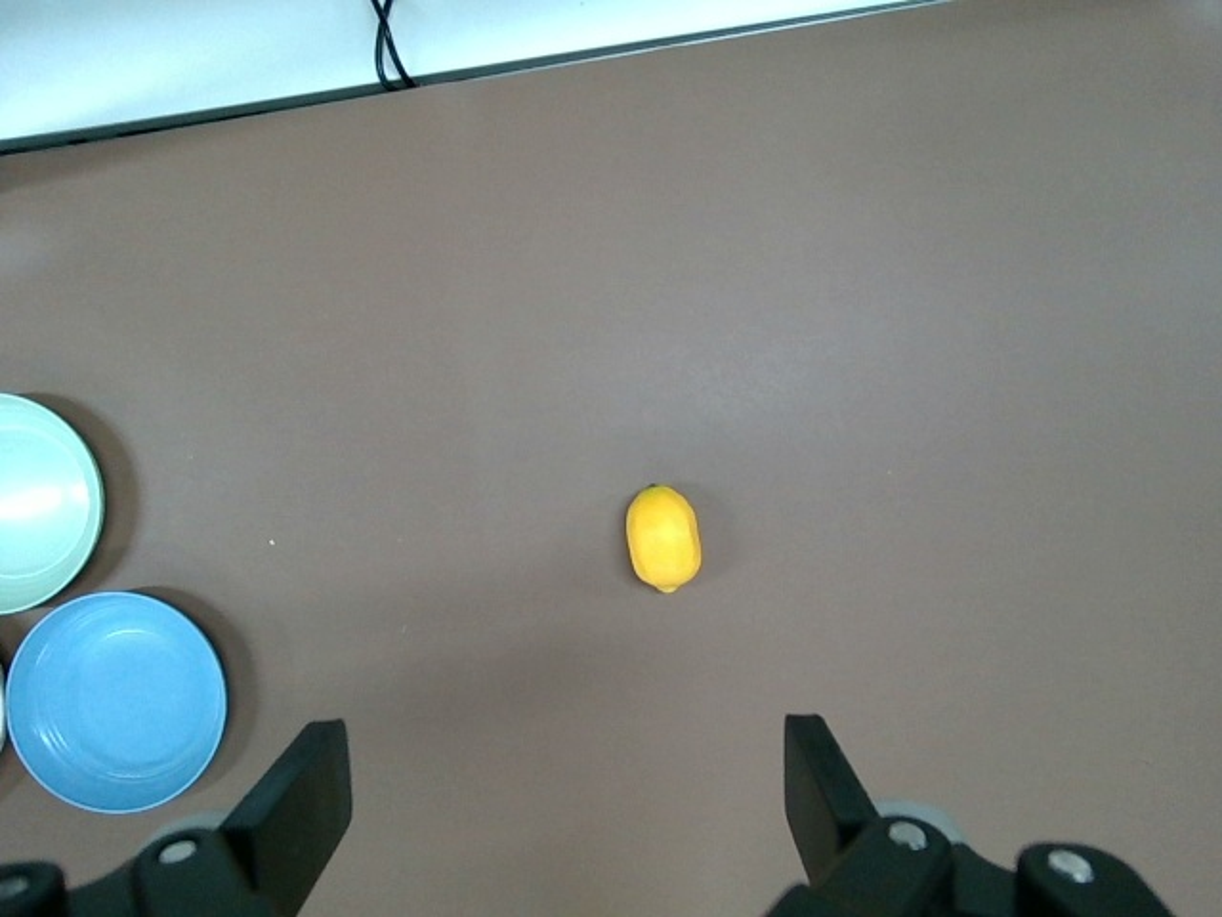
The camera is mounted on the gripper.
Query: Say how far the lemon @ (x=663, y=535) is from the blue plate @ (x=117, y=682).
Result: Approx. 51.7 centimetres
Query: What's the grasp width for the lemon @ (x=663, y=535)?
Result: Approx. 5.9 centimetres
Query: I'm curious how long the lemon @ (x=663, y=535) is.
Result: Approx. 8.9 centimetres
Query: Tell me the distance from the viewpoint to the lemon @ (x=663, y=535).
Result: Approx. 60.5 centimetres
